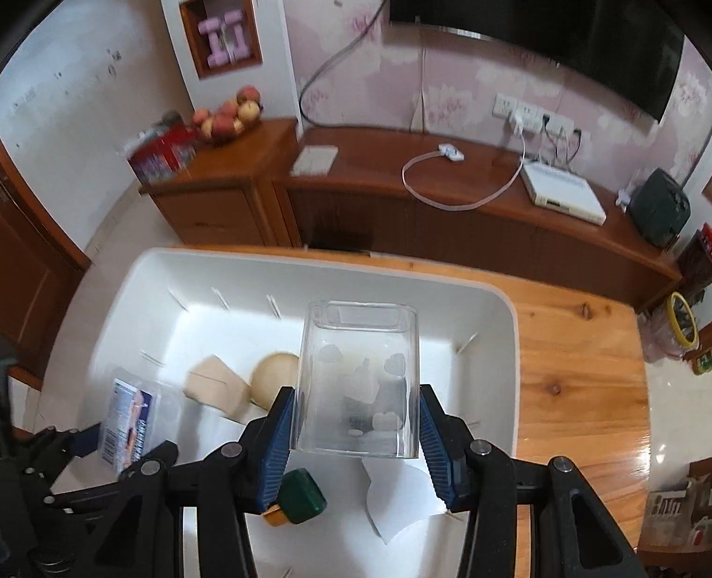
Point (348,438) — depth (inches)? Digits only.
4.0
Distance of point (393,528) from the lens (inches)? Digits only.
5.8
For this image, is the camera closer to point (277,240) or not, when compared with point (119,270)?
Yes
Estimate depth: point (261,263). (Unit: inches) Digits only.
7.9
Not the pixel distance, the real one: how far is point (277,240) from point (122,193) (inches)? Digits only.
59.9
